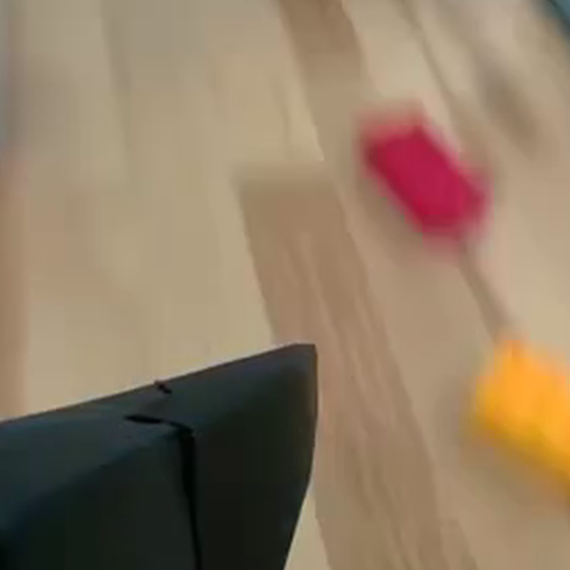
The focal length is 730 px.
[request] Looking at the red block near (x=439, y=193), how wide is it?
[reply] 3.6 centimetres
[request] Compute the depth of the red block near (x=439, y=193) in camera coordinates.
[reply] 34.1 centimetres
